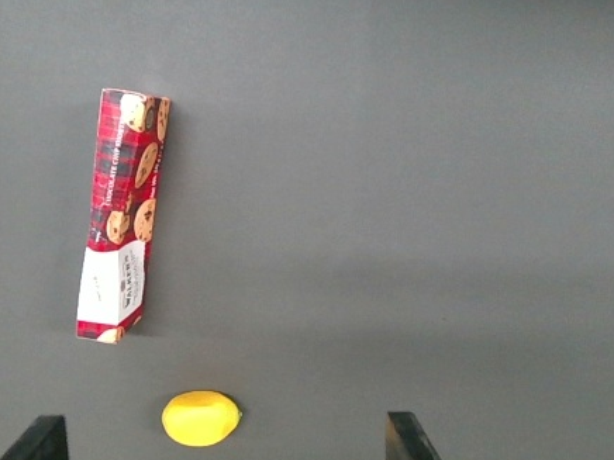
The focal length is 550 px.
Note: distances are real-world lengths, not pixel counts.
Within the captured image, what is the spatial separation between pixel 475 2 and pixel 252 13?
214 millimetres

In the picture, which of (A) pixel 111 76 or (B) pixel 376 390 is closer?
(A) pixel 111 76

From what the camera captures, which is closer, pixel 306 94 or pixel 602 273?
pixel 306 94

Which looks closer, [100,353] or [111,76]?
[111,76]

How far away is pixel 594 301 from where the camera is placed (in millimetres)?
616

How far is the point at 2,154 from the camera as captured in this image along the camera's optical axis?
524 mm

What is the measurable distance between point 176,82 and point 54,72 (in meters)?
0.119

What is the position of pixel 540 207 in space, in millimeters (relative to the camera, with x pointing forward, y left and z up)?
(589, -241, 23)

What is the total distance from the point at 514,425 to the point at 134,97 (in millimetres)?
541

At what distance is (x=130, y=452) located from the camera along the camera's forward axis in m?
0.597

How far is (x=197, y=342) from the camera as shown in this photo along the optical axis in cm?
58.3

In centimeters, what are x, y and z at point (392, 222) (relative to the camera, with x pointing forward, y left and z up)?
(57.7, -8.7, 0.7)

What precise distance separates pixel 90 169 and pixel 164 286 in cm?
14.2

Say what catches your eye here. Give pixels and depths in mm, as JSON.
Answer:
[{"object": "fruit", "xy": [199, 418], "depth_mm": 559}, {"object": "box", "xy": [123, 213], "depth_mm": 483}]

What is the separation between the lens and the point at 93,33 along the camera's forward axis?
1.685 ft

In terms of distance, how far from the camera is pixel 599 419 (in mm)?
644

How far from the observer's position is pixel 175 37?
52.2 cm

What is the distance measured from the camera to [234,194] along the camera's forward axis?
55.7 centimetres
